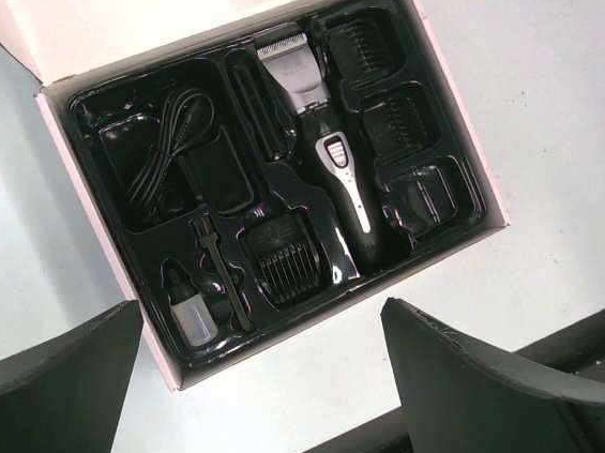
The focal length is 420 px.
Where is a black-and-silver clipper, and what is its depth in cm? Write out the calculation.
Position in the image: (332, 155)
Endpoints: (280, 41), (380, 256)
Size in pixels = sqrt((380 - 280)^2 + (256 - 41)^2) = 237 px
Real size: about 17.3 cm
Depth = focal length * real size / size in pixels = 420 * 17.3 / 237 = 30.7 cm
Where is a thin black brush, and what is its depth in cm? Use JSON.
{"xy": [221, 268], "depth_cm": 27.9}
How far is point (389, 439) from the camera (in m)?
0.357
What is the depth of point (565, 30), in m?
0.397
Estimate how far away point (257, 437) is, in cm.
33.4
